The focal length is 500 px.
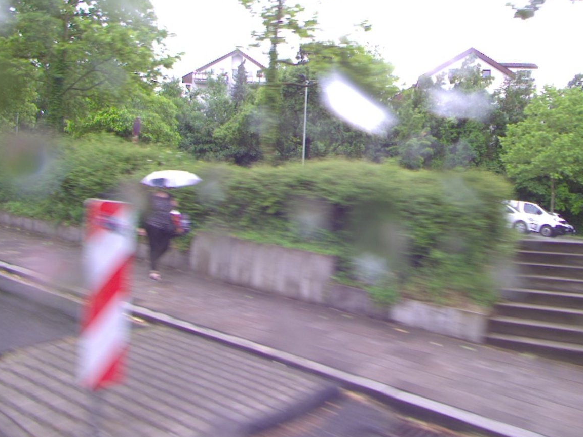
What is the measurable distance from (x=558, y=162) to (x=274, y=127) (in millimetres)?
29389

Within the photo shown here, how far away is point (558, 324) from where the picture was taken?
6.12 meters

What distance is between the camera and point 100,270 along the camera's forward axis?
28.8ft

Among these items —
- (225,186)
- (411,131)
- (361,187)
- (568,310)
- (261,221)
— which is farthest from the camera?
(411,131)

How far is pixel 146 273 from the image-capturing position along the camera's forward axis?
872 centimetres

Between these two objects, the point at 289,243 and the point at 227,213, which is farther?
the point at 227,213

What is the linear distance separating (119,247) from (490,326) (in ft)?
16.6

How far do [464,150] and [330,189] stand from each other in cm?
4472

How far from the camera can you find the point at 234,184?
30.0ft

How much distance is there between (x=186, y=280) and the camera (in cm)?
856

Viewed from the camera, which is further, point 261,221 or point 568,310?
point 261,221

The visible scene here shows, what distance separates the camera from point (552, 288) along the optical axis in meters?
6.70

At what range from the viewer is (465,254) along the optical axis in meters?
7.23

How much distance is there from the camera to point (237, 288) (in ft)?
26.7

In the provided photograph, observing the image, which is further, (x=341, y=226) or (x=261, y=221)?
(x=261, y=221)

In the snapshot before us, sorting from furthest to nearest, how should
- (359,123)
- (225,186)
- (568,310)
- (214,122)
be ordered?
(214,122) → (359,123) → (225,186) → (568,310)

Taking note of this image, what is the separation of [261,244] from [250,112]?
3227cm

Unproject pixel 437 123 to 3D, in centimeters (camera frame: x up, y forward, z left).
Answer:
(943, 5059, -1516)

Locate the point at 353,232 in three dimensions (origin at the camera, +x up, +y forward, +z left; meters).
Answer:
(-0.20, 7.85, -0.99)

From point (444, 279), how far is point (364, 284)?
3.72 ft

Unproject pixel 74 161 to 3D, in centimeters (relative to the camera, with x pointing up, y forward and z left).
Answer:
(130, 1230, 513)

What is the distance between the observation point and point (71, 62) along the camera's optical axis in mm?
15922

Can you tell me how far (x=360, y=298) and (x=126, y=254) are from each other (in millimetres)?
4640
